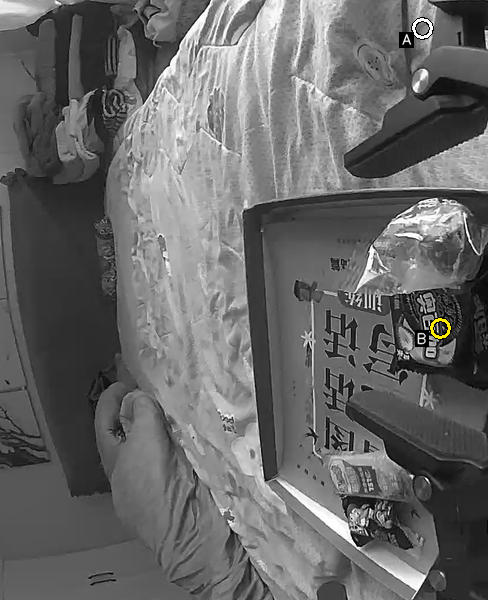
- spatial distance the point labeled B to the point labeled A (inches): 7.2
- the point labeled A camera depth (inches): 5.8
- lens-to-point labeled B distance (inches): 6.1
